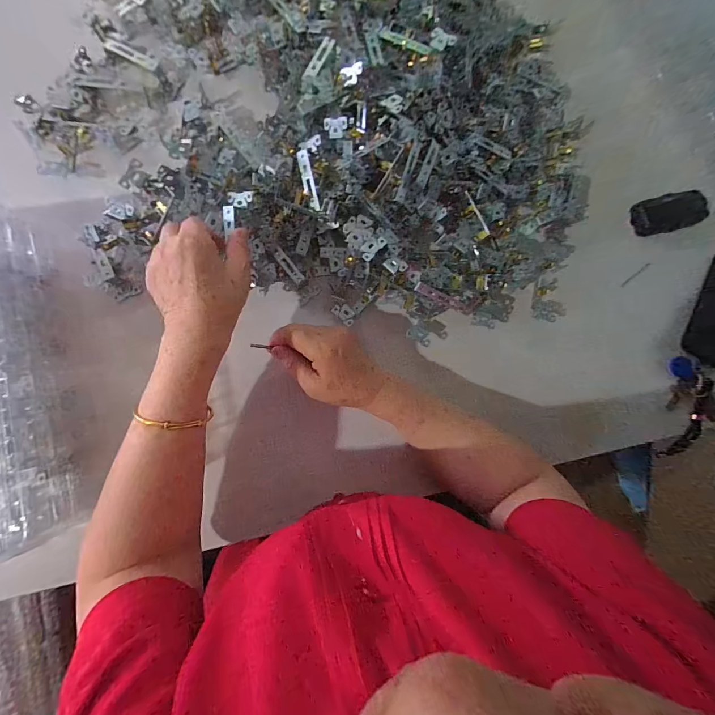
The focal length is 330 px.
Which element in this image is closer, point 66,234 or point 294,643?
point 294,643

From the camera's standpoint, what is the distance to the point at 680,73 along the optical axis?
19.06 inches

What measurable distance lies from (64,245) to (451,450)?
1.754 feet

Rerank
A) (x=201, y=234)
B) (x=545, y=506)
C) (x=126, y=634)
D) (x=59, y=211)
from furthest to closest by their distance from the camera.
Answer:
(x=59, y=211), (x=545, y=506), (x=201, y=234), (x=126, y=634)

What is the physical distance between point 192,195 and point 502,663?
0.47m

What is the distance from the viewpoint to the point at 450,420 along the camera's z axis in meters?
0.39

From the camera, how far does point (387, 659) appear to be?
0.20 meters

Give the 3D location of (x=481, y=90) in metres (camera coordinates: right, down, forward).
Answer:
(0.176, -0.377, 0.461)

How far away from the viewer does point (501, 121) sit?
1.453ft

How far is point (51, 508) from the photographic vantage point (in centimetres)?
33.1

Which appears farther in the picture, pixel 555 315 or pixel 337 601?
pixel 555 315

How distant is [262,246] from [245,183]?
0.08m

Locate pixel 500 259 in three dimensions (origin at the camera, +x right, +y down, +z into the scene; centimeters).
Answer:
(19.4, -13.3, 44.3)

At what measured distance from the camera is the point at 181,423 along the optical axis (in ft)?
0.95

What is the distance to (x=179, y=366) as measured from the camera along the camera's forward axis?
284 mm

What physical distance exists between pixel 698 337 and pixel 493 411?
1.763 ft

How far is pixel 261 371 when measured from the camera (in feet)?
1.36

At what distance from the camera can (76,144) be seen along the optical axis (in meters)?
0.41

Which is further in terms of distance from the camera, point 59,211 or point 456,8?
point 456,8

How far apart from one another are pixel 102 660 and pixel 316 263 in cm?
40.4

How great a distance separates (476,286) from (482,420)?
0.18m

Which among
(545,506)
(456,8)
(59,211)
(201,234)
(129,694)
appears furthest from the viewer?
(456,8)

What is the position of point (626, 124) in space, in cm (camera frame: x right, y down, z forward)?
(43.7, -37.8, 53.1)
